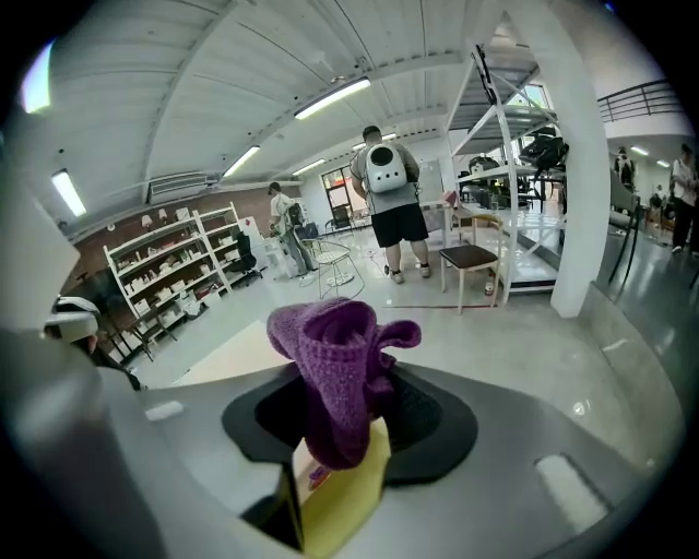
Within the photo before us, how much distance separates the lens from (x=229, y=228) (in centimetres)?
357.0

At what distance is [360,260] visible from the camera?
284.6 cm

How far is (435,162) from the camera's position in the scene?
4088 mm

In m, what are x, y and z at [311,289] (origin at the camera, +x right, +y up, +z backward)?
(-0.534, -0.161, -2.296)

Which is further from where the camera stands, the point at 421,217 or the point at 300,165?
the point at 300,165

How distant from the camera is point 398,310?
4.666 feet

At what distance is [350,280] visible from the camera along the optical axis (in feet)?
7.318

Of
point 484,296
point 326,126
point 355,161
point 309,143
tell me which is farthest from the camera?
point 309,143

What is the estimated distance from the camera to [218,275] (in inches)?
127.78

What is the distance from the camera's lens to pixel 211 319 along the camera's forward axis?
7.425 feet

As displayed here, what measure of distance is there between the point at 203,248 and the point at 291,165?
11.450ft

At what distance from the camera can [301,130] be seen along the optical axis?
2.695 metres

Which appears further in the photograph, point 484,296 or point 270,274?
point 270,274

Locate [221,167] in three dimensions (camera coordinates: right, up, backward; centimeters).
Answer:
(-294.9, 255.9, -277.0)

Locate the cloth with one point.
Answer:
[333,370]

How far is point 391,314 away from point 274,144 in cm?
416.6

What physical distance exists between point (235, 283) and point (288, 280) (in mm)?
2139

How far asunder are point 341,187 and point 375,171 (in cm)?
458.6
